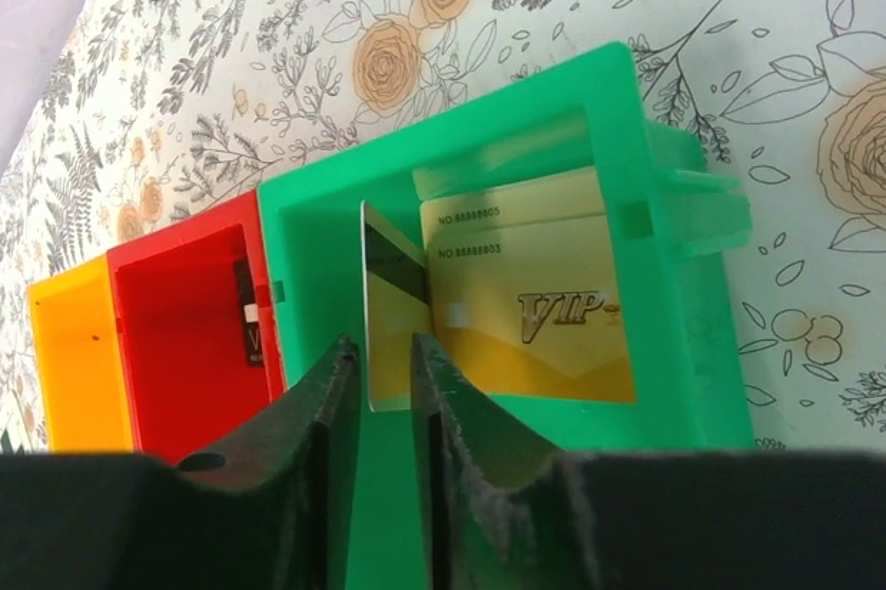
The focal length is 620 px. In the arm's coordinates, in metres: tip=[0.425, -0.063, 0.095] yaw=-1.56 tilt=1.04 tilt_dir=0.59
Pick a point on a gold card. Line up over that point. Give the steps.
Gold card: pixel (534, 291)
Spot straight below the gripper: (523, 317)
Error right in the image ~ 0.004 m
Error up in the image ~ 0.009 m
Image right, in the arm's axes = (cos(yaw), sin(yaw)) = (cos(-1.56), sin(-1.56)) = (0.011, -1.000)
Image up, in the arm's axes = (-sin(yaw), cos(yaw)) = (1.000, 0.011)
Move = error right * image right + error up * image up = 0.004 * (0.011, -1.000) + 0.009 * (1.000, 0.011) = (0.009, -0.004) m
Goal = tip + move = (0.425, -0.063) + (0.009, -0.004) = (0.434, -0.067) m
Distance to move = sqrt(0.009**2 + (-0.004)**2) = 0.010 m
Already lined up (within 0.02 m)? 0.010 < 0.02, so yes
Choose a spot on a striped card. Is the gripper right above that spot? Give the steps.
Striped card: pixel (391, 291)
Spot straight below the gripper: (523, 317)
Error right in the image ~ -0.021 m
Error up in the image ~ 0.010 m
Image right, in the arm's axes = (cos(yaw), sin(yaw)) = (cos(-1.56), sin(-1.56)) = (0.011, -1.000)
Image up, in the arm's axes = (-sin(yaw), cos(yaw)) = (1.000, 0.011)
Move = error right * image right + error up * image up = -0.021 * (0.011, -1.000) + 0.010 * (1.000, 0.011) = (0.010, 0.021) m
Goal = tip + move = (0.425, -0.063) + (0.010, 0.021) = (0.435, -0.042) m
Distance to move = sqrt(0.010**2 + 0.021**2) = 0.023 m
Lined up (within 0.02 m)? 0.023 >= 0.02, so no
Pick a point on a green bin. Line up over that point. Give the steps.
Green bin: pixel (692, 391)
Spot straight below the gripper: (523, 317)
Error right in the image ~ 0.065 m
Error up in the image ~ -0.003 m
Image right, in the arm's axes = (cos(yaw), sin(yaw)) = (cos(-1.56), sin(-1.56)) = (0.011, -1.000)
Image up, in the arm's axes = (-sin(yaw), cos(yaw)) = (1.000, 0.011)
Move = error right * image right + error up * image up = 0.065 * (0.011, -1.000) + (-0.003) * (1.000, 0.011) = (-0.002, -0.065) m
Goal = tip + move = (0.425, -0.063) + (-0.002, -0.065) = (0.423, -0.128) m
Distance to move = sqrt((-0.002)**2 + (-0.065)**2) = 0.065 m
Already lined up (within 0.02 m)? 0.065 >= 0.02, so no
